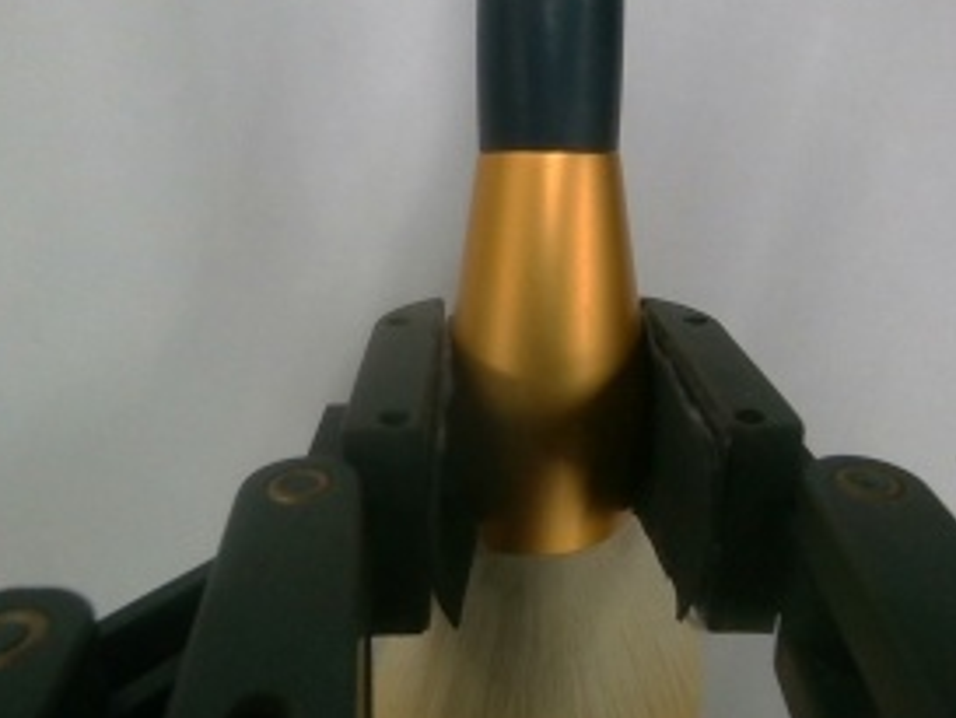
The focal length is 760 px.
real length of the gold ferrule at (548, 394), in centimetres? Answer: 4.2 cm.
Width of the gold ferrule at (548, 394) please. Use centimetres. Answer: 2.0 cm.
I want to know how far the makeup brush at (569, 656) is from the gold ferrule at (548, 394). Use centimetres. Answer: 2.8 cm.
